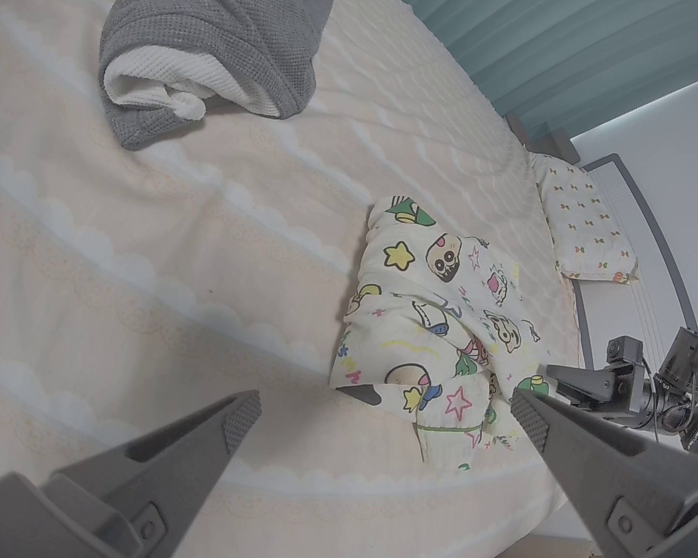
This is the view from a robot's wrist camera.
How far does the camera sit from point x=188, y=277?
Maybe 143 mm.
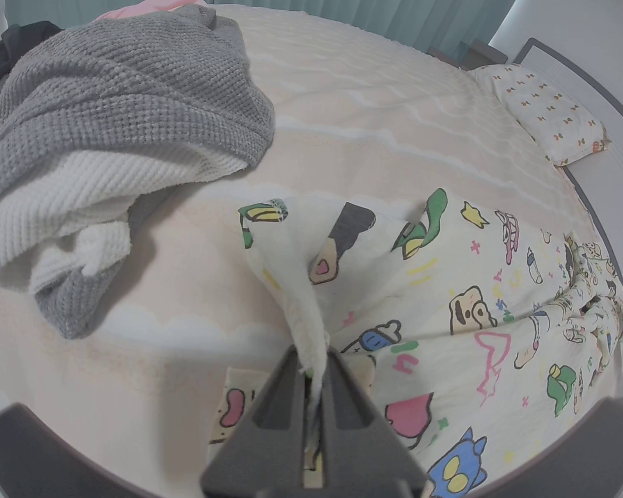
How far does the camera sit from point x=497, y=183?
Maybe 195 mm.
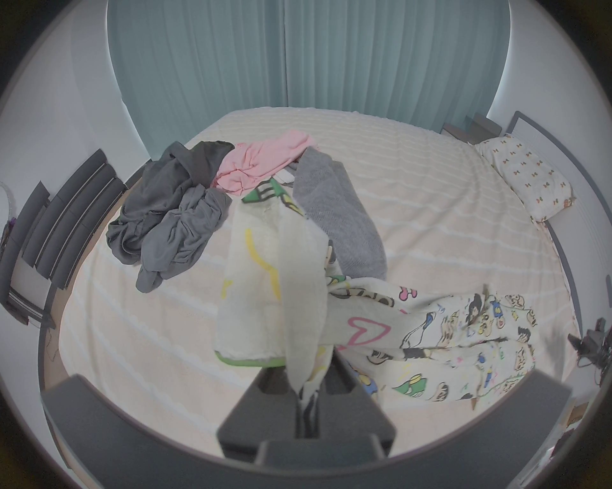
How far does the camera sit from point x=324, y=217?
Maybe 212 mm.
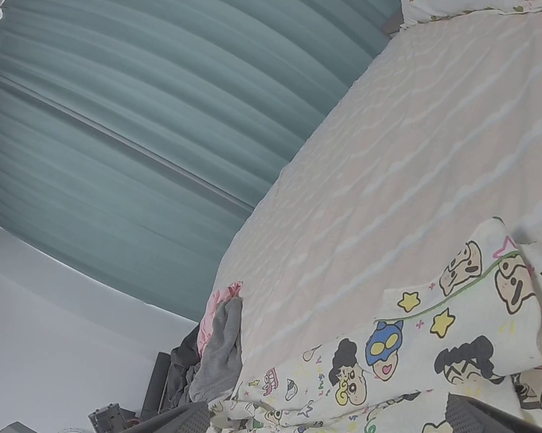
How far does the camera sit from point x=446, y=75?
Maybe 381 mm.
